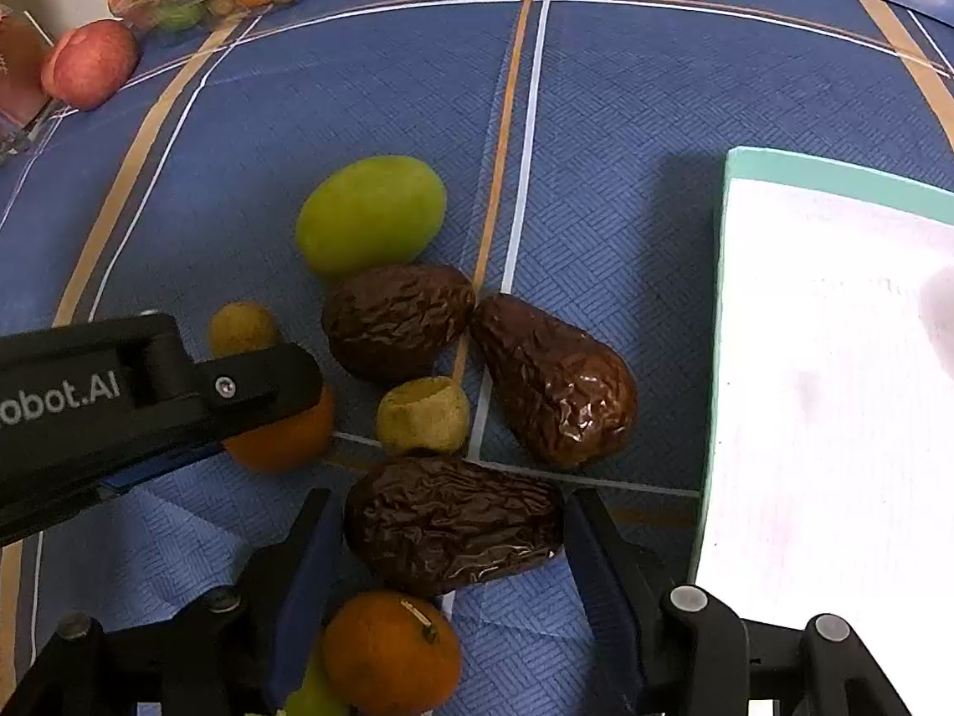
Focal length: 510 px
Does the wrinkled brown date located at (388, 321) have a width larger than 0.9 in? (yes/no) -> Yes.
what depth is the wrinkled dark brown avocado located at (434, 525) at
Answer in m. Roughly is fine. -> 0.12 m.
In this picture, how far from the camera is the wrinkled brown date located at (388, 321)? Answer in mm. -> 140 mm.
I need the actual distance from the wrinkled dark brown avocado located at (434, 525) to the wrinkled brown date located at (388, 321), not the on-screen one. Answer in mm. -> 57 mm.
